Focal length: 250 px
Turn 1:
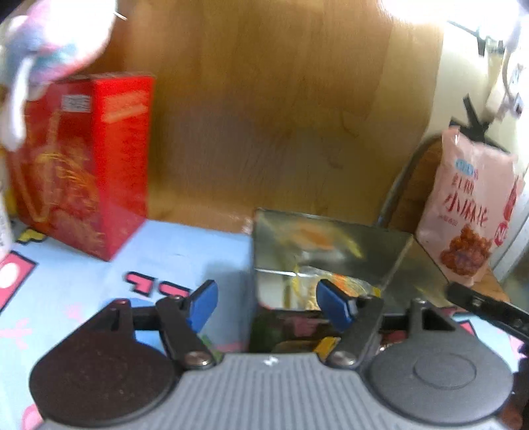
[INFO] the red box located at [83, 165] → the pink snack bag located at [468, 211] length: 48 cm.
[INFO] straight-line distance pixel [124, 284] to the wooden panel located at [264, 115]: 25 cm.
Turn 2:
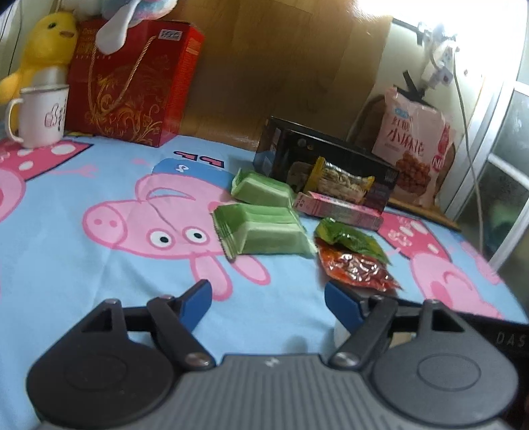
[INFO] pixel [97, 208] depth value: 18 cm.
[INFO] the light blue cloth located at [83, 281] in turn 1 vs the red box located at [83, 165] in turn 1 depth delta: 3 cm.
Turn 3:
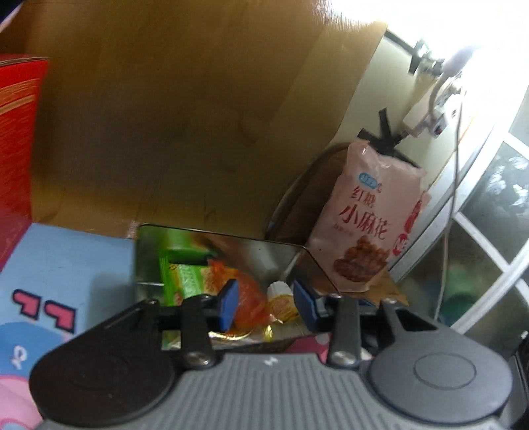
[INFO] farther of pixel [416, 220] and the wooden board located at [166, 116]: Pixel [416, 220].
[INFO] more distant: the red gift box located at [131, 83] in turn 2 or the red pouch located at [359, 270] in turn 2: The red gift box.
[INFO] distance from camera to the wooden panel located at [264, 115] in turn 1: 28 cm.
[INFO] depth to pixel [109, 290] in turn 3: 21 cm.
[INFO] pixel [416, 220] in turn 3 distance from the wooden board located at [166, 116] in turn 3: 43 cm.
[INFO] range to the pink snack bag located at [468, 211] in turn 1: 28 cm.
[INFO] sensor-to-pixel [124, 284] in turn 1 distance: 22 cm.
